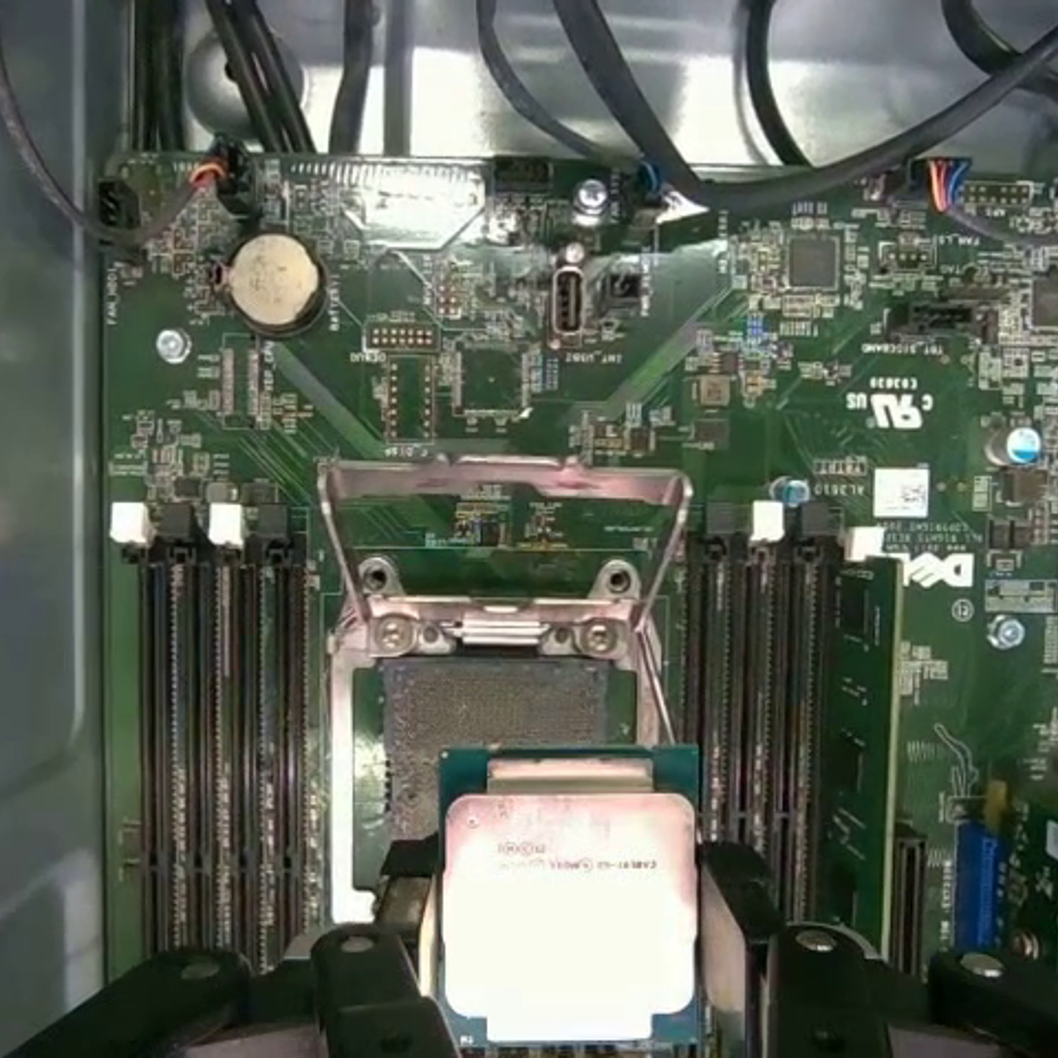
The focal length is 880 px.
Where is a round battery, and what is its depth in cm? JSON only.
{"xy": [276, 278], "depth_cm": 19.4}
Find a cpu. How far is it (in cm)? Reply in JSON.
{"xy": [569, 915], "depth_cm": 14.3}
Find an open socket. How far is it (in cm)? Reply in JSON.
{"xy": [492, 704], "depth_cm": 19.9}
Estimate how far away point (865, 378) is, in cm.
20.5
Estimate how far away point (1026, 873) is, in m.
0.19
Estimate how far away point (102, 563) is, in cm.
19.9
